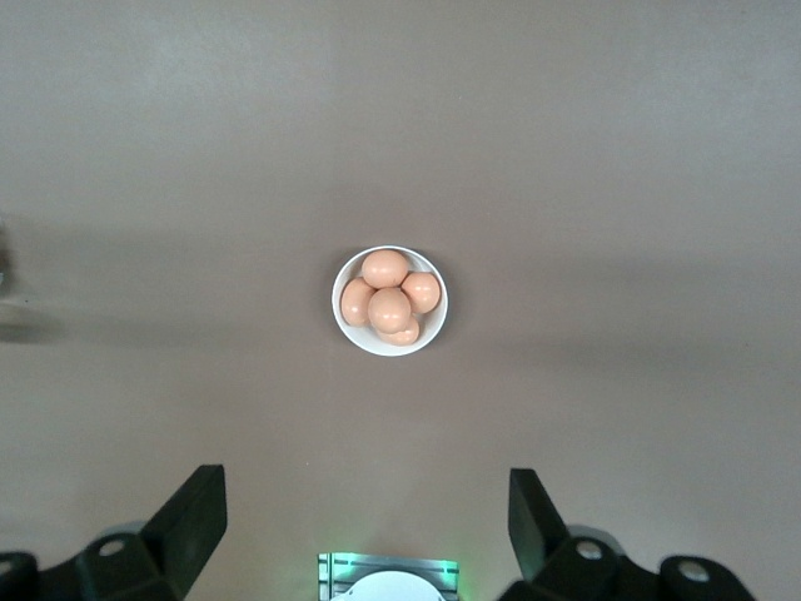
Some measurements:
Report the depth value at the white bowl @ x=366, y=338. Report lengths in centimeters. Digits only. 52.0
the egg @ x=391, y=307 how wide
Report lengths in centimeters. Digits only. 4.2
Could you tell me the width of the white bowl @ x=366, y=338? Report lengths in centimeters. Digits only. 11.9
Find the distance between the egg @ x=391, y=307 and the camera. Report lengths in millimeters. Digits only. 477
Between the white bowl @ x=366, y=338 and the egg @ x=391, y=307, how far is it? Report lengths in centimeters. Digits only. 6.2
